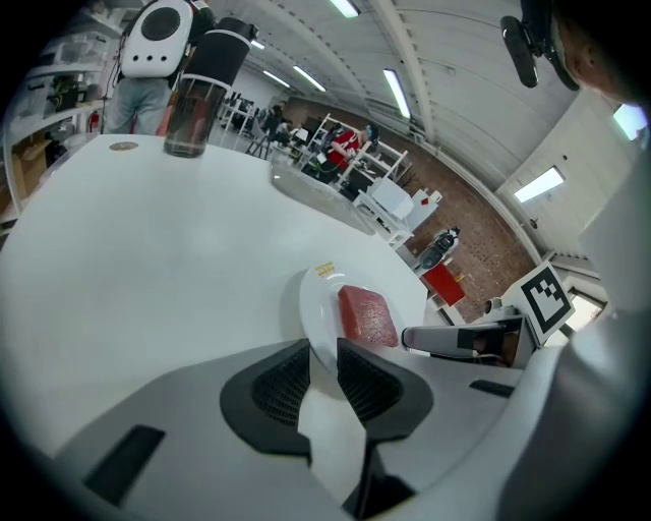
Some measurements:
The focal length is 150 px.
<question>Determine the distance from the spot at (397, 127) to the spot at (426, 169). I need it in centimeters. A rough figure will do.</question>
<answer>133 cm</answer>
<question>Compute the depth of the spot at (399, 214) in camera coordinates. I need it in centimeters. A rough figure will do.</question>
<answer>149 cm</answer>
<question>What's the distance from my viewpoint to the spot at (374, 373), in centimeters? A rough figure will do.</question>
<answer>7 cm</answer>
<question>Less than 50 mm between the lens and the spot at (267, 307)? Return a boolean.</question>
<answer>False</answer>
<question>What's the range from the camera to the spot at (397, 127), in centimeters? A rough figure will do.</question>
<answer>293 cm</answer>
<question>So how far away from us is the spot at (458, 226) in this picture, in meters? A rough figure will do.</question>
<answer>2.76 m</answer>
